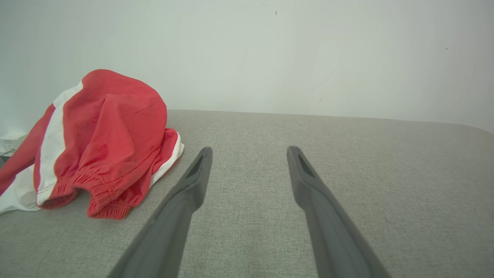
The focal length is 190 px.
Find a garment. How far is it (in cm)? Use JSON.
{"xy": [100, 139], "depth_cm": 22.6}
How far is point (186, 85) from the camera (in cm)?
62.8
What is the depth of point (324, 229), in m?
0.07
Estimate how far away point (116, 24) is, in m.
0.54
